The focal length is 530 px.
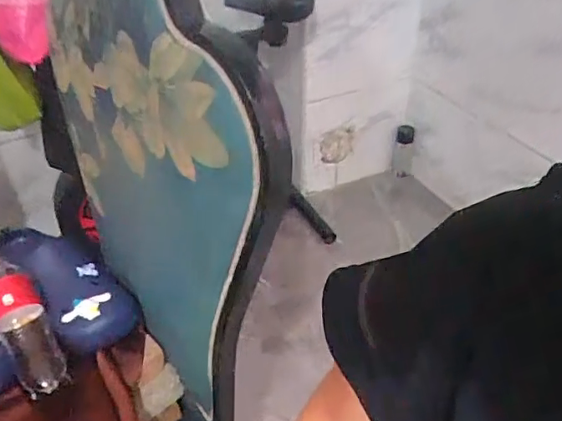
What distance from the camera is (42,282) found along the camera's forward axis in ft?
2.31

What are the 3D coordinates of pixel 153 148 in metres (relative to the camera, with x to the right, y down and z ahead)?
(-0.127, -0.062, 0.528)

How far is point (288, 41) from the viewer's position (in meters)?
1.60

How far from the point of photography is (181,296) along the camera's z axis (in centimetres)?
72.4

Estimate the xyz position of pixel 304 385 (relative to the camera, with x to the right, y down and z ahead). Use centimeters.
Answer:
(6.4, 47.0, 142.9)

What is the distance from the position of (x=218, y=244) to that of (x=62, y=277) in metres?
0.23

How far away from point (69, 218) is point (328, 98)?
88.1 cm

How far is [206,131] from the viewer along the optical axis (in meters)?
0.46

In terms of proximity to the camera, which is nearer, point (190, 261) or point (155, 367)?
point (190, 261)

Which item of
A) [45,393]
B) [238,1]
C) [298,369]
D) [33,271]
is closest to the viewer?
[45,393]

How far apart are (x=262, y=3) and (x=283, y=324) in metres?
1.02

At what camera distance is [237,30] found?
142.5 centimetres

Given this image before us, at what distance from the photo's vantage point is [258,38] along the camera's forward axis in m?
1.51

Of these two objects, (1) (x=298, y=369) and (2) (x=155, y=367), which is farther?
(1) (x=298, y=369)

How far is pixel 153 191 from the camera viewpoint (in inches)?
24.33

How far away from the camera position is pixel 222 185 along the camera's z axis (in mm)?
586

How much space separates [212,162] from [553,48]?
1.36 metres

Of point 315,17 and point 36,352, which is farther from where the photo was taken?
point 315,17

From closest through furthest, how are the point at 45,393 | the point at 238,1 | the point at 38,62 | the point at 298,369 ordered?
the point at 45,393, the point at 38,62, the point at 238,1, the point at 298,369

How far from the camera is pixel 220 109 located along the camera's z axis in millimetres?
469

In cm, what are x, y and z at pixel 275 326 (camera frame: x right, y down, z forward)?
(-1.8, 39.1, 179.6)

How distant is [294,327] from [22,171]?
101.3 centimetres

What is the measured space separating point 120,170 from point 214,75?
24.8 centimetres
